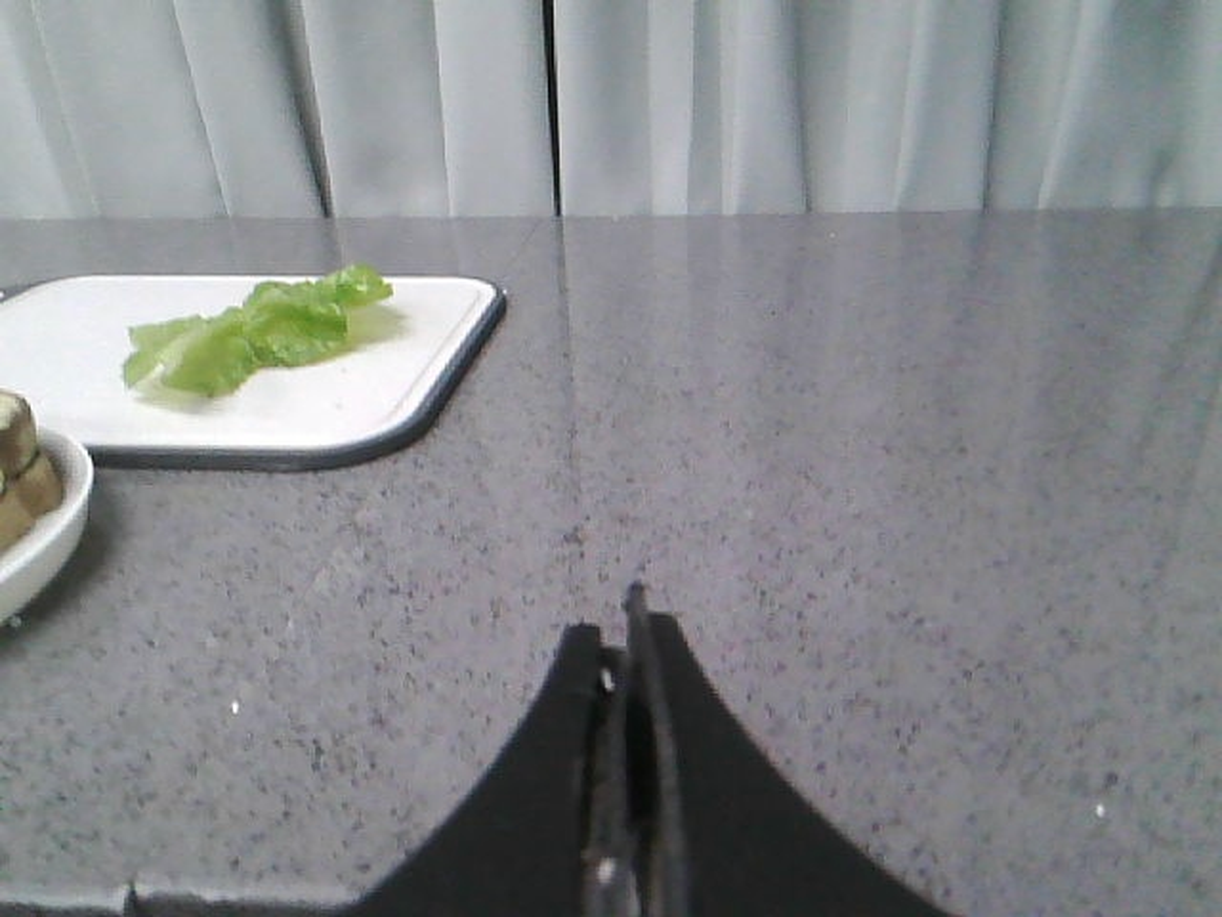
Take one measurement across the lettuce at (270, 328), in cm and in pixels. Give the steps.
Actual size ≈ 13.7 cm
Edge pixels: (124, 379), (389, 288)
Size in pixels = √((389 - 124)² + (379 - 288)²) = 280 px
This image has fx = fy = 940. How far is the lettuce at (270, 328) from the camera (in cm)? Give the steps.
Distance from the camera = focal length · actual size / size in pixels = 940 · 13.7 / 280 = 46.0 cm
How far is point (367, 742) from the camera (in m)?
0.25
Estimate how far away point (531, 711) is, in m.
0.09
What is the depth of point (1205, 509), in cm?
34.1
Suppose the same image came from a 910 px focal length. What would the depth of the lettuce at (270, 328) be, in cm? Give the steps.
Distance from the camera = focal length · actual size / size in pixels = 910 · 13.7 / 280 = 44.5 cm
